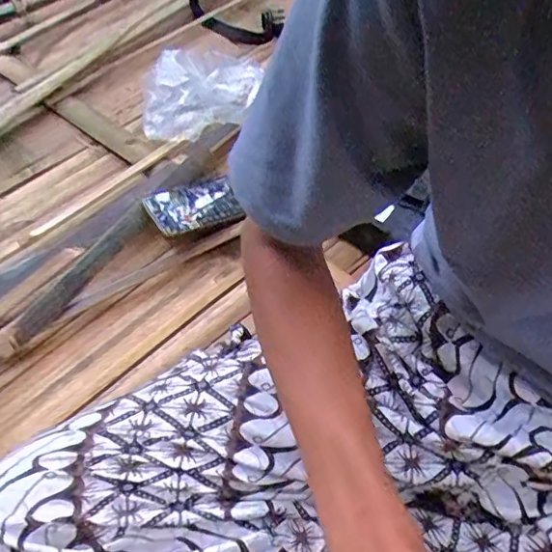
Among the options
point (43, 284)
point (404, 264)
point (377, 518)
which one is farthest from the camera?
point (43, 284)

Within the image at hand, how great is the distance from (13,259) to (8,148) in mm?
223

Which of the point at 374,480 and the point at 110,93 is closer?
the point at 374,480

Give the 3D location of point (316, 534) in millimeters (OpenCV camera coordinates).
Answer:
(31, 202, 437)

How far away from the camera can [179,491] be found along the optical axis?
0.418m

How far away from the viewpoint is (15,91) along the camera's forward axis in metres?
0.878

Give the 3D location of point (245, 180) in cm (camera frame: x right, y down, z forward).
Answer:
(-2.0, -6.2, 36.2)

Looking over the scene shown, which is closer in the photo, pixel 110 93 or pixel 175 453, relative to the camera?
pixel 175 453

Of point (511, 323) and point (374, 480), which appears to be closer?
point (374, 480)

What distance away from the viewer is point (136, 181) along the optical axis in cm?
75.0

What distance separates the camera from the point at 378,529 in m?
0.310

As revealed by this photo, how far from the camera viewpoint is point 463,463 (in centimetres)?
43.0

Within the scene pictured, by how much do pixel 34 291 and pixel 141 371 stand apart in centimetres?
15.9

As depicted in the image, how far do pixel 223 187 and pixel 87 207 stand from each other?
0.190 metres

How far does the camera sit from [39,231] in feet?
2.356

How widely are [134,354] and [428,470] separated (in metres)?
0.341

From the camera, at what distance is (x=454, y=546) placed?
1.443 ft

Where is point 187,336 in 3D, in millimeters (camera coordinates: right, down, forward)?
(-101, 69, 638)

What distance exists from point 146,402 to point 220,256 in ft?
0.878

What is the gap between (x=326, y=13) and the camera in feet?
0.790

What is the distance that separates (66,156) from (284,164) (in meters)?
0.583

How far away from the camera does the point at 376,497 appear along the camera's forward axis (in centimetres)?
31.9

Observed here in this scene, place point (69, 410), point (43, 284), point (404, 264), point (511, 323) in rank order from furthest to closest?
point (43, 284), point (69, 410), point (404, 264), point (511, 323)
